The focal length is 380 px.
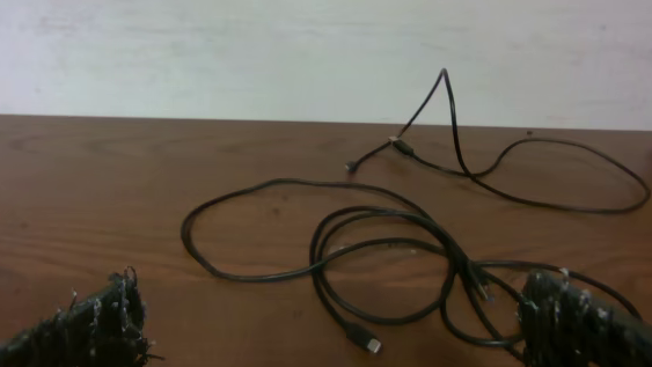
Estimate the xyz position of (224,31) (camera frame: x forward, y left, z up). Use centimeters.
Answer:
(54.5, 15.0, 22.3)

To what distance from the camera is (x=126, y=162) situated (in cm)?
48.4

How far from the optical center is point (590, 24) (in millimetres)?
541

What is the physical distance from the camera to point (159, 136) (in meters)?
0.55

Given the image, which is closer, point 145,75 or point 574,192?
point 574,192

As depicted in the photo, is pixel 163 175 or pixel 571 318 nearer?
pixel 571 318

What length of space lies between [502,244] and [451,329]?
0.397 feet

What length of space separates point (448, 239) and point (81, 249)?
34.1cm

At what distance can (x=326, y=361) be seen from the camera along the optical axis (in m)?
0.26

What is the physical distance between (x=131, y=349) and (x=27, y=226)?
0.39 metres

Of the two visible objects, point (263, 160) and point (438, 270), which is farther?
point (263, 160)

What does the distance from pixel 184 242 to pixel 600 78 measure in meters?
0.64

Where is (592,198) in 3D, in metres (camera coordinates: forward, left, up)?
(0.423, -0.301, -0.017)

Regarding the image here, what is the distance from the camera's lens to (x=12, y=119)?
0.60 metres

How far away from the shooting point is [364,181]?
0.45 meters

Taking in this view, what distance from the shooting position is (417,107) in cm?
59.9

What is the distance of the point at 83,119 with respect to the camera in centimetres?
59.9

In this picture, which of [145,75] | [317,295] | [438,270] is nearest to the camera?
[317,295]

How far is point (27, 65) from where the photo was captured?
0.57 m

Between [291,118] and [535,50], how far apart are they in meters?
0.39

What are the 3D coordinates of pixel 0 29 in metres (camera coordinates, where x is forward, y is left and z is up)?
(0.544, 0.482, 0.228)

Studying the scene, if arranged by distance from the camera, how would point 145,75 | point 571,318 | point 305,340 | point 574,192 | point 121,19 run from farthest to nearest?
point 145,75
point 121,19
point 574,192
point 305,340
point 571,318

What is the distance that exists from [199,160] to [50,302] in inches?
9.34
